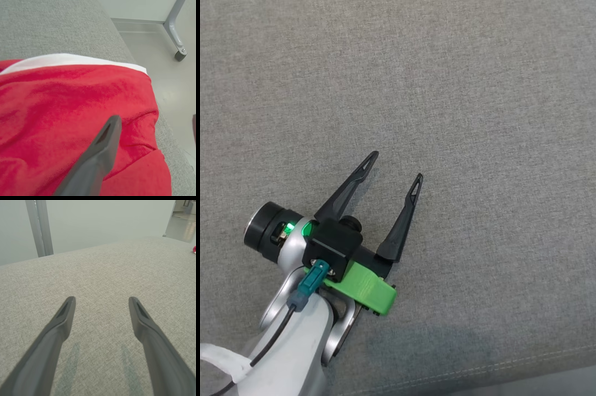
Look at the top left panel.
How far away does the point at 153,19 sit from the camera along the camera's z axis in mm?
843

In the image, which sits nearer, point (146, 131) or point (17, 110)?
point (17, 110)

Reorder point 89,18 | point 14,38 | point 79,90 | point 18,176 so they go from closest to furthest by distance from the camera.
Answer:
point 18,176
point 79,90
point 14,38
point 89,18

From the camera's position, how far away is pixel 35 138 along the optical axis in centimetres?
12.8

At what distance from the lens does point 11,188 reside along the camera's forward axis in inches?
4.48

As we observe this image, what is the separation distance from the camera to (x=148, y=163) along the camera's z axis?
0.134m

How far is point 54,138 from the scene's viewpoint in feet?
0.421

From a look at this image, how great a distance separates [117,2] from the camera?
71.0cm

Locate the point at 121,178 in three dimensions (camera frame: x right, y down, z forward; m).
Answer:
(0.016, 0.057, 0.128)

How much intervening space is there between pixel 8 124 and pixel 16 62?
0.158ft

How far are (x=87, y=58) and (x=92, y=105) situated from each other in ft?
0.151

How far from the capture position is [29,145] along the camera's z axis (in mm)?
126

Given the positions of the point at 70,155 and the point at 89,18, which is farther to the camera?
the point at 89,18

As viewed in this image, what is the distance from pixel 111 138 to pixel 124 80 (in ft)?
0.258

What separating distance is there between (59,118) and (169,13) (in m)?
0.872

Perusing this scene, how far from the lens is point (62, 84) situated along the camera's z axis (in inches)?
5.48

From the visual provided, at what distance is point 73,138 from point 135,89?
0.068 m

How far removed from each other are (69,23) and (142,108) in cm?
16.7

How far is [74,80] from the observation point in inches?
5.71

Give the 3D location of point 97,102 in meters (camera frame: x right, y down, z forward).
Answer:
(0.000, 0.004, 0.146)

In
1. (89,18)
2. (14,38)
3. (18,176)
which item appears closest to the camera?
(18,176)

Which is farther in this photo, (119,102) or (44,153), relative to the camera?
(119,102)

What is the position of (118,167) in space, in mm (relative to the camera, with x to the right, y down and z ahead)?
(15, 52, 136)
